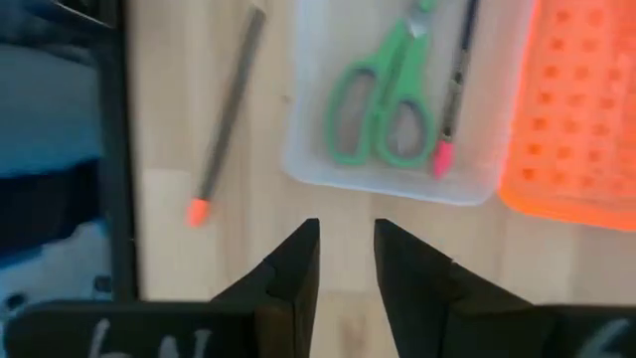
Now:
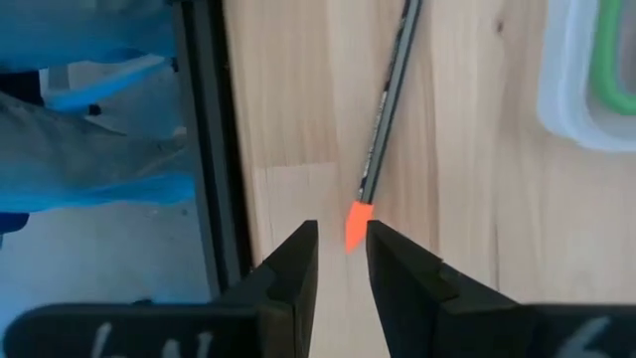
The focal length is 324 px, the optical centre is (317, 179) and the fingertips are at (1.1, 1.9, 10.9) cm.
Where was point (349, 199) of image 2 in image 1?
[190, 196]
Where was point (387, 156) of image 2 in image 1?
[217, 171]
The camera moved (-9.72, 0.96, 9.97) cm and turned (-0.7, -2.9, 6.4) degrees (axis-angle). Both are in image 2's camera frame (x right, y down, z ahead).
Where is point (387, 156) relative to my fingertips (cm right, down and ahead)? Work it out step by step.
Same point in image 1: (217, 171)
Lens distortion: small
Corrected for the turn = (217, 171) rotated by (0.7, 2.9, -6.4) degrees = (234, 177)
Disparity in x = 234 - 387 = -153 px
Pixels from centre = 234 - 317 = -83 px
Depth = (focal length · move right - pixels from centre · move ahead) / disparity = (324 · (-9.72) - (-83) · 9.97) / (-153) = (-3149.28 - (-827.51)) / (-153) = -2321.77 / (-153) = 15.2 cm
Right of the camera = (x - centre x) · depth / focal length = (387 - 317) · 15.2 / 324 = 3.3 cm
Down from the camera = (y - centre y) · depth / focal length = (156 - 179) · 15.2 / 324 = -1.1 cm
Offset = (right, down, depth) - fingertips = (3.3, -1.1, 15.2) - (1.1, 1.9, 10.9) = (2.2, -3.0, 4.3) cm
Is that point where the fingertips would close? no
